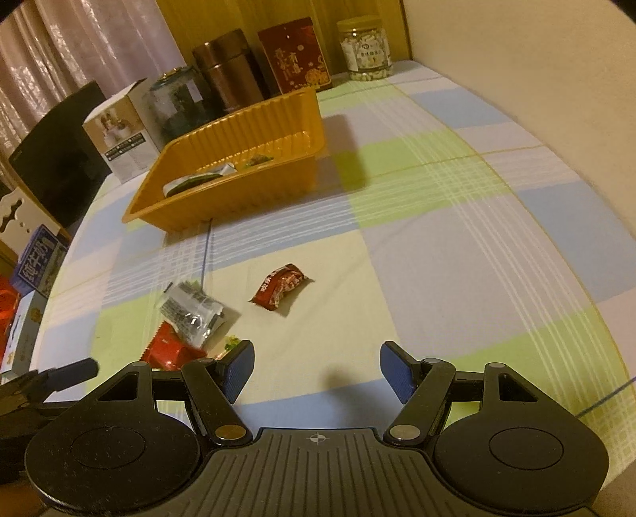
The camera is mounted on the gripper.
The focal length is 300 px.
How long is the dark red candy wrapper near (x=288, y=277) in mm? Answer in JSON.
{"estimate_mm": 47}

Which of the dark red candy wrapper near (x=288, y=277) and the orange plastic tray is at the front, depth-wise? Answer in JSON.
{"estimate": "dark red candy wrapper"}

